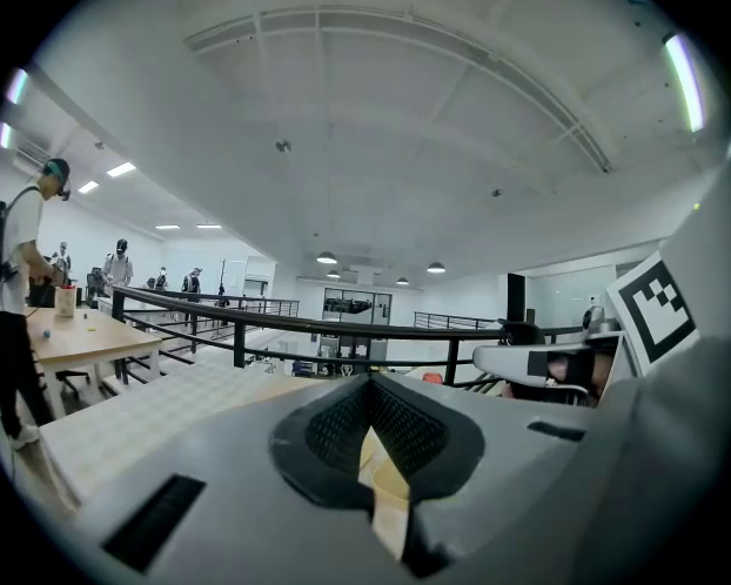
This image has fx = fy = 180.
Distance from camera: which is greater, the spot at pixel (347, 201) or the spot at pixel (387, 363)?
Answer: the spot at pixel (347, 201)
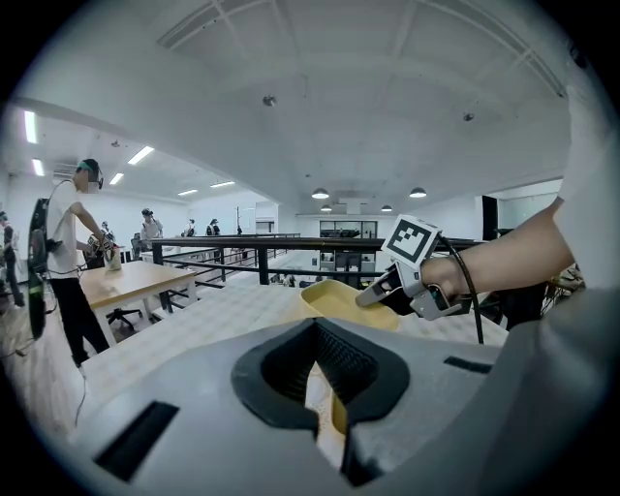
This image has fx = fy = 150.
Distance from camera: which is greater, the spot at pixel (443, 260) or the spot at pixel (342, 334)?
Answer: the spot at pixel (443, 260)
